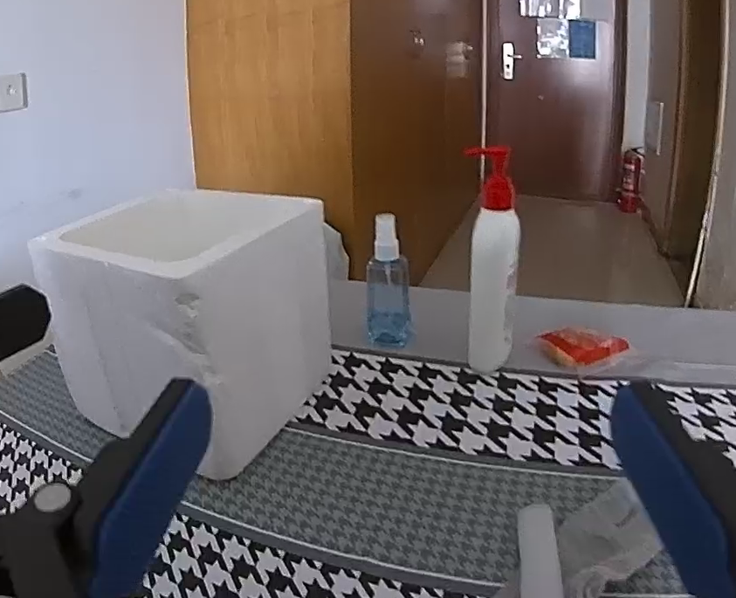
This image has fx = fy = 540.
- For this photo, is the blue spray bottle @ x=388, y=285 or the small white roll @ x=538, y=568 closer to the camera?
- The small white roll.
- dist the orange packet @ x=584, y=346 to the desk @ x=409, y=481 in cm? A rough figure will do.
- 21cm.
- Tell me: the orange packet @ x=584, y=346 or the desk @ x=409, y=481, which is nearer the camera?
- The desk.
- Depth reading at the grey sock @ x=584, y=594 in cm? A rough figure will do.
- 23cm.
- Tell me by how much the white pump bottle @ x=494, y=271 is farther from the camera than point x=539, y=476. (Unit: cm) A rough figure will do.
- 8cm.
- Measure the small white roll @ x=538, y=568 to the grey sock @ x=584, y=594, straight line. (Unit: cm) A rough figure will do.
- 4cm.
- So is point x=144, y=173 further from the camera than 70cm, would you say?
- Yes.
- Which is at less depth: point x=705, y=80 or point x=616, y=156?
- Point x=705, y=80.
